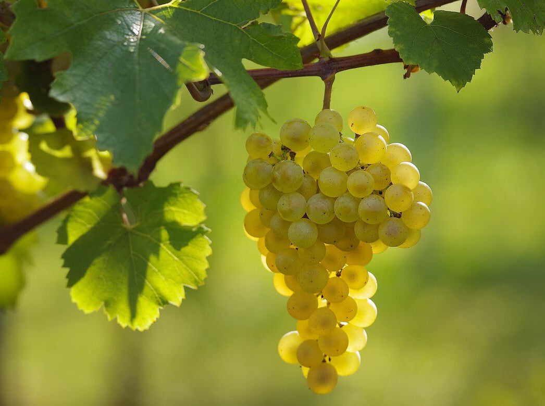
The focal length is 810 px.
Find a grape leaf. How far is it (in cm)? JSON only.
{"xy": [134, 251], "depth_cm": 46.7}
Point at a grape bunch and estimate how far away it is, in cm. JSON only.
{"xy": [330, 230], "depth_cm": 38.7}
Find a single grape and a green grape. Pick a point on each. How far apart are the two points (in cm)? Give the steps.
Single grape: at (370, 147), depth ≈ 38.2 cm
Green grape: at (289, 346), depth ≈ 42.5 cm
Offset in the image plane ≈ 10.8 cm
Depth offset = 42.5 - 38.2 = 4.3 cm
Straight-line distance = sqrt(offset in the image plane^2 + depth offset^2) = sqrt(10.8^2 + 4.3^2) = 11.6 cm
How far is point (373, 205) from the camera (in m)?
0.371
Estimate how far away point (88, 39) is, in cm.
36.1
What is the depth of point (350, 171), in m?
0.386
